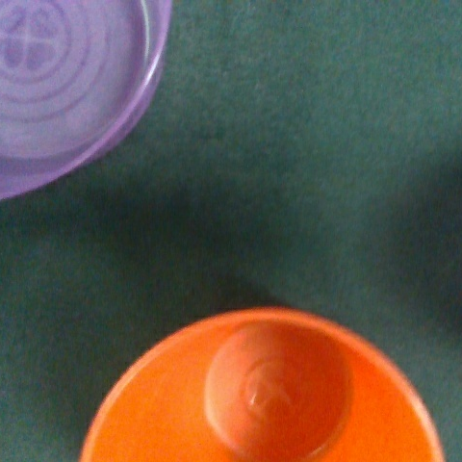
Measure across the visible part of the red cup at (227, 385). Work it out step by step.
Physical size: about 6.2 cm
Edge pixels: (115, 385), (410, 385)
Size in pixels = 410 - 115 = 295 px
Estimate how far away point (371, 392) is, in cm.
18.2
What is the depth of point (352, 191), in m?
0.205
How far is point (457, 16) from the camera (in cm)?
20.4
